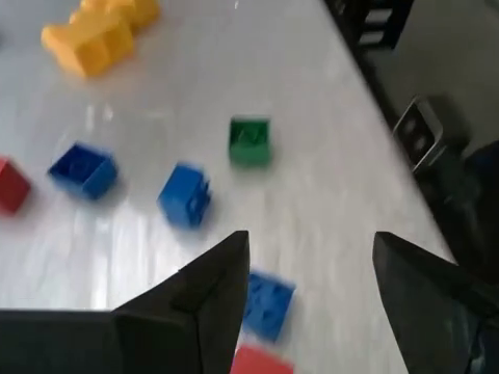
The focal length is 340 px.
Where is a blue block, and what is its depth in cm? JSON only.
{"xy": [267, 301], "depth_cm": 19.3}
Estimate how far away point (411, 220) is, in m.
0.25
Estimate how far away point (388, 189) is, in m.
0.27
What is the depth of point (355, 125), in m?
0.31
